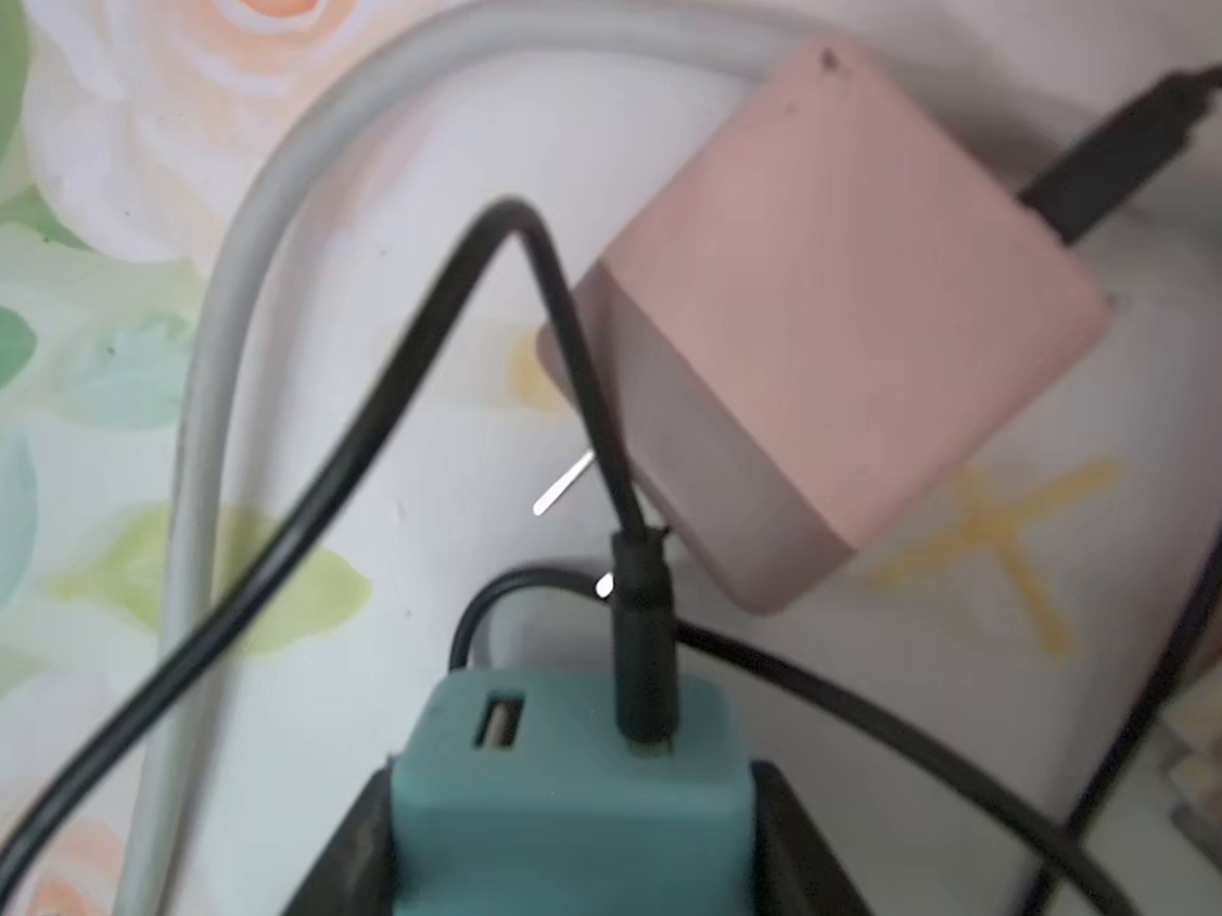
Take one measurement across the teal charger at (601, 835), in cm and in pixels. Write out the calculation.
Actual size ≈ 3.7 cm
Endpoints: (393, 835), (754, 835)
Size in the image = 754 − 393 = 361 px
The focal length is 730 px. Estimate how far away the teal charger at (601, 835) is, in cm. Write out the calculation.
Depth = focal length × actual size ÷ size in the image = 730 × 3.7 ÷ 361 = 7.5 cm
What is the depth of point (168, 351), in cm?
12.9
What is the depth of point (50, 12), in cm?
13.6
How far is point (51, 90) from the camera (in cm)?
13.6
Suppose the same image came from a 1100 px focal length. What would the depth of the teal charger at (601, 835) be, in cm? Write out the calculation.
Depth = focal length × actual size ÷ size in the image = 1100 × 3.7 ÷ 361 = 11.3 cm
